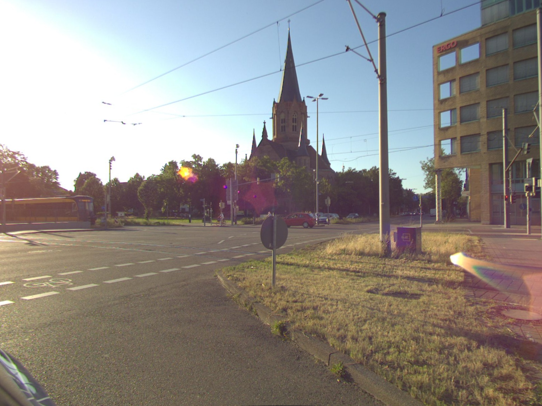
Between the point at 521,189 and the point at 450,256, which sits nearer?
the point at 450,256

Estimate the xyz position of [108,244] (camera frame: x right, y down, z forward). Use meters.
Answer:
(-7.49, 1.86, 15.95)

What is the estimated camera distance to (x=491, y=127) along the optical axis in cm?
3708

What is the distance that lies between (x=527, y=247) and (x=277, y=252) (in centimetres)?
874

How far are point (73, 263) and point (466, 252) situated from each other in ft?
37.2

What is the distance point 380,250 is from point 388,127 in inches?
141

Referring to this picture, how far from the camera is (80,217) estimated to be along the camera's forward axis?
34.0 m

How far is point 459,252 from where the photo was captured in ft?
31.7

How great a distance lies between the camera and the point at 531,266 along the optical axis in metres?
7.88

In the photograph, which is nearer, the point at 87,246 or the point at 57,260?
the point at 57,260

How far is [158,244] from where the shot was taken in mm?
15410

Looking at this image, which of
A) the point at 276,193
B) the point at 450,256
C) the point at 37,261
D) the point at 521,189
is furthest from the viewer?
the point at 276,193

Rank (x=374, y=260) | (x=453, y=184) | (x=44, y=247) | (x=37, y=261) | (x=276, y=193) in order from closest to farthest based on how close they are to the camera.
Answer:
1. (x=374, y=260)
2. (x=37, y=261)
3. (x=44, y=247)
4. (x=453, y=184)
5. (x=276, y=193)

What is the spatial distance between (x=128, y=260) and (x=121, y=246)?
466 centimetres

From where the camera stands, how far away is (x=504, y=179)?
38.7 metres

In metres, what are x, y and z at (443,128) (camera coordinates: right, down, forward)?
(21.52, -9.02, 41.29)

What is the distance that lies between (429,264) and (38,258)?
11.5m

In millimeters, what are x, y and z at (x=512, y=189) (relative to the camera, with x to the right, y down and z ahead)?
(26603, -1380, 36121)

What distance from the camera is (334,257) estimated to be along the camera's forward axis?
10149 mm

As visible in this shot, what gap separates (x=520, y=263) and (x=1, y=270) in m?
12.8

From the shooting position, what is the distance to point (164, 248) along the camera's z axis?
13.8 metres

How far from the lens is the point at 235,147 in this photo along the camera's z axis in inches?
2179

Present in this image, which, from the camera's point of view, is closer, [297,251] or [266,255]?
[266,255]
